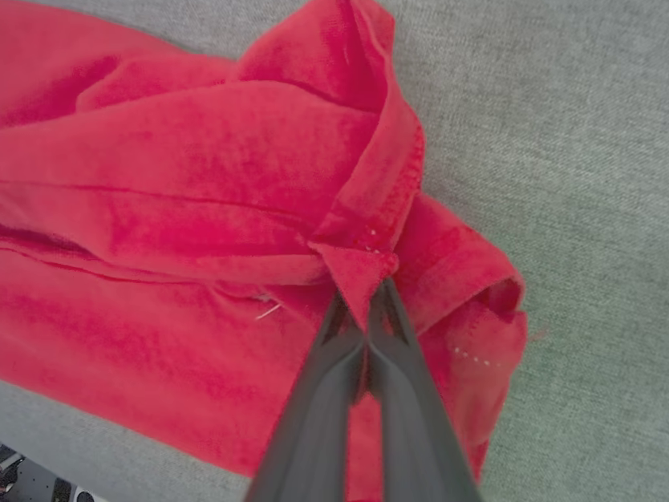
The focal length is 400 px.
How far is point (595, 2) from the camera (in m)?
0.116
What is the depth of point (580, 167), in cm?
11.7
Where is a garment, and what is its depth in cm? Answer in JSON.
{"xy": [127, 192], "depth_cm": 12.8}
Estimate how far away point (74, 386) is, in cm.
15.3
